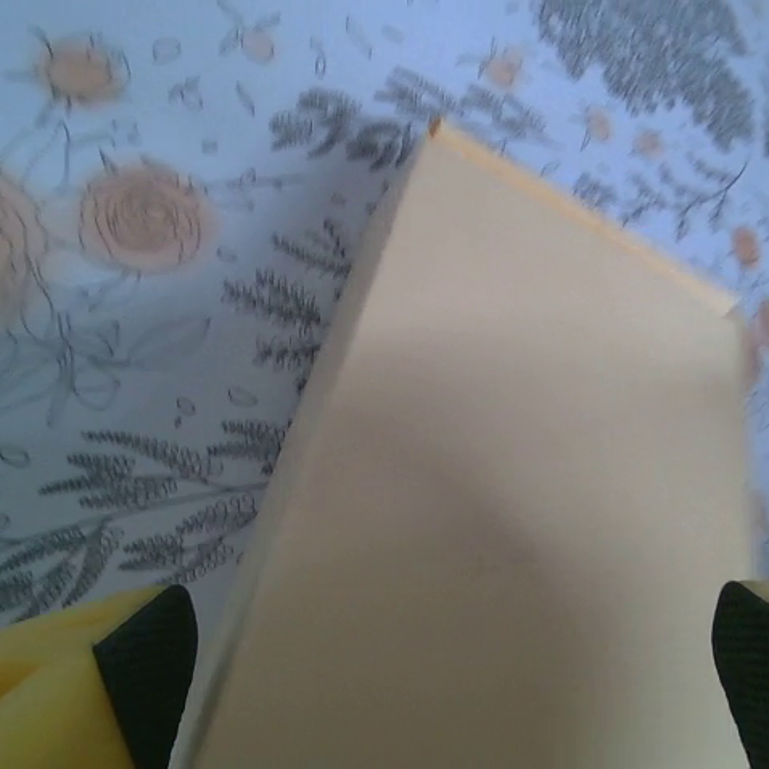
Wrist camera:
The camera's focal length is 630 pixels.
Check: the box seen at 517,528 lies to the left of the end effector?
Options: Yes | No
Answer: No
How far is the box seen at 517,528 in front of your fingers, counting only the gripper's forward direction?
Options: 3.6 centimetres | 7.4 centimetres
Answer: 3.6 centimetres
